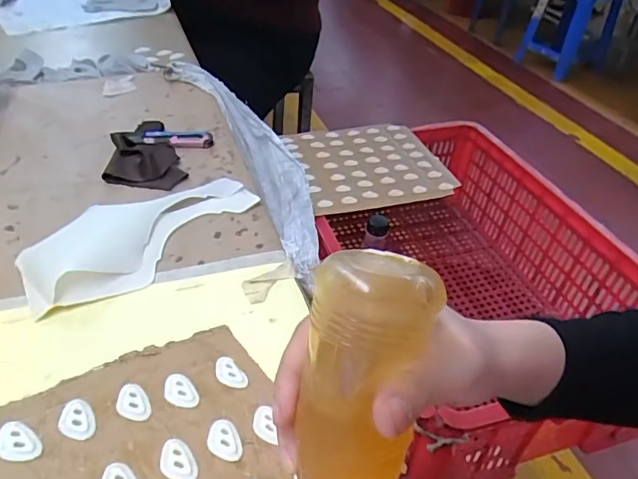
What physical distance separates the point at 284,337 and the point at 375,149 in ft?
2.099

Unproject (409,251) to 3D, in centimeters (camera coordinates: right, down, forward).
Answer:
(17.3, 2.2, 102.6)

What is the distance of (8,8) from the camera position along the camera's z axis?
904mm

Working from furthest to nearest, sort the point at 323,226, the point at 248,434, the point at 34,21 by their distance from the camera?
the point at 34,21 → the point at 323,226 → the point at 248,434

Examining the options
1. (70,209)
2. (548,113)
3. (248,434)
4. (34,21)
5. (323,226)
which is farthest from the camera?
(548,113)

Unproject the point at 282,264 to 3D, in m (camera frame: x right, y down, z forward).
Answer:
(-0.029, 0.019, 0.409)

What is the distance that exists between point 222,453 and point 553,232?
2.548ft

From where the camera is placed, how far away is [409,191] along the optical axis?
2.853 ft

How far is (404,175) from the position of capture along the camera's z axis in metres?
0.898

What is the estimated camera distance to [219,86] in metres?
0.657

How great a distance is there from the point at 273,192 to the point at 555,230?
1.595 feet

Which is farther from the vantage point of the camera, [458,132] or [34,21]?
[458,132]

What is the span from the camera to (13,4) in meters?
0.918

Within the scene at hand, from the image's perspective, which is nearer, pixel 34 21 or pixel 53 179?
pixel 53 179

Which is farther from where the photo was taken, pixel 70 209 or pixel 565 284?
pixel 565 284

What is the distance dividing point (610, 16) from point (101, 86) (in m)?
2.586

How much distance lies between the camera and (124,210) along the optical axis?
1.423 ft

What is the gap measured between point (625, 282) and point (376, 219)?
370mm

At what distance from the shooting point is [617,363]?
33.8 cm

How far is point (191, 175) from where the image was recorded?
48.9cm

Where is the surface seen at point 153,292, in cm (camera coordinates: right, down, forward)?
(-11.9, 3.8, 37.5)

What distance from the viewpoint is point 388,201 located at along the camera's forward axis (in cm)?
84.7

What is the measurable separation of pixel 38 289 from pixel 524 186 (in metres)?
0.815
